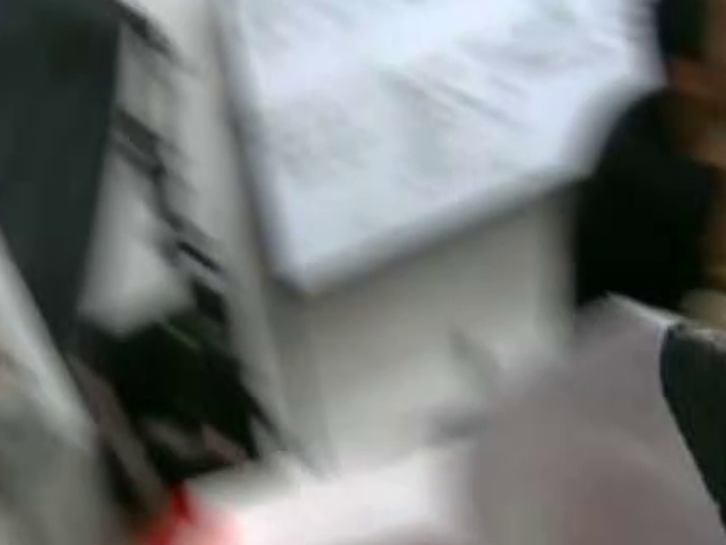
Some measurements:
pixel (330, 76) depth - 2.5 meters
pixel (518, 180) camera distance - 2.7 meters
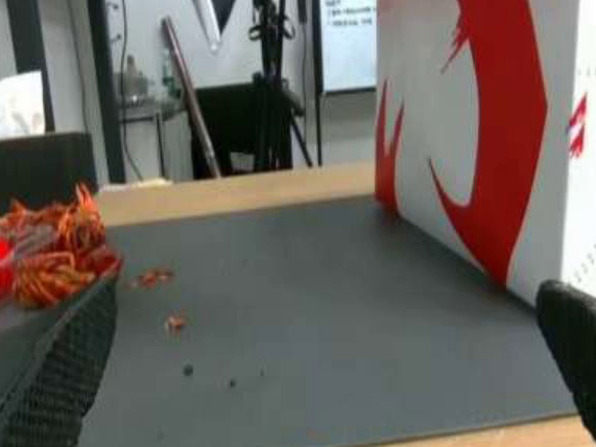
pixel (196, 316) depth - 0.3 meters
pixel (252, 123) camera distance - 2.8 meters
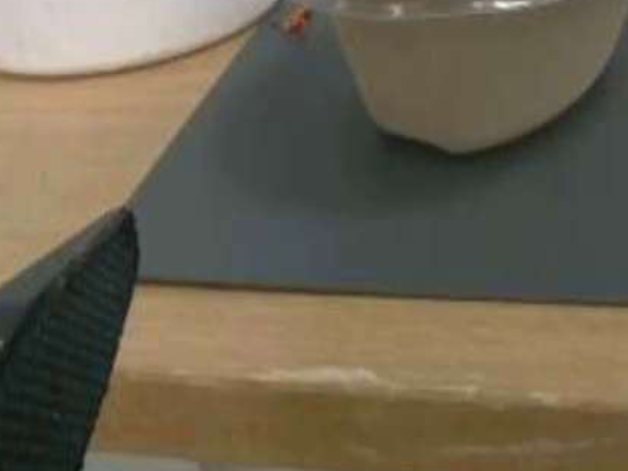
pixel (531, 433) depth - 0.2 meters
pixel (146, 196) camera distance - 0.3 meters
